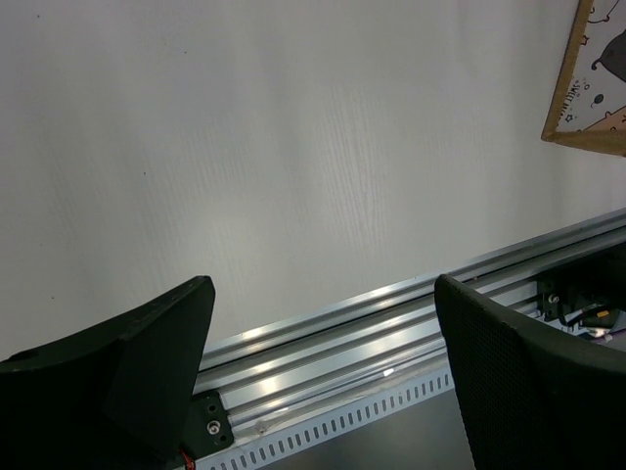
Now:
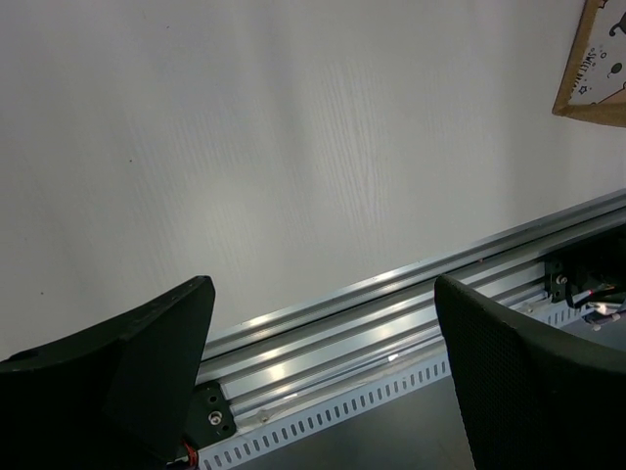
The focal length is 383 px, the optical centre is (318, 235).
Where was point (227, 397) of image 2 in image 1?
[226, 406]
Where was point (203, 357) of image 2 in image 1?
[203, 366]
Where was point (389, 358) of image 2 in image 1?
[385, 373]
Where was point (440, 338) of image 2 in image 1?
[436, 352]
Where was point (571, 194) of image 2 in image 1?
[561, 216]
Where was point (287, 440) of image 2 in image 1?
[283, 453]
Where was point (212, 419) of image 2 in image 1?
[211, 428]
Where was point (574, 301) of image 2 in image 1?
[567, 319]
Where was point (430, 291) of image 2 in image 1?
[426, 306]
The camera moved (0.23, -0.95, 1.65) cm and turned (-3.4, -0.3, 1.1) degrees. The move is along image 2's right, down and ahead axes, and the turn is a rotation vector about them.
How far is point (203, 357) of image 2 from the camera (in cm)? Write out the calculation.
Same point in image 1: (203, 366)
Lens distortion: small
With the camera's turn undone = (203, 366) rotated by (3.4, 0.3, -1.1) degrees = (210, 343)
Shift in y = 343 - 357 = -14 px
Pixels from centre = 343 - 235 = 108 px
Depth = (focal length * move down - pixels from centre * move ahead) / shift = (383 * (-0.95) - 108 * 1.65) / (-14) = (-363.85 - 178.2) / (-14) = -542.05 / (-14) = 38.7 cm
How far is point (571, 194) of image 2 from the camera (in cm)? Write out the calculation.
Same point in image 1: (561, 216)
Lens distortion: small
With the camera's turn undone = (561, 216) rotated by (3.4, 0.3, -1.1) degrees = (564, 188)
Shift in x = 564 - 571 = -7 px, too small to triangulate
Depth by eye ≈ 45.4 cm
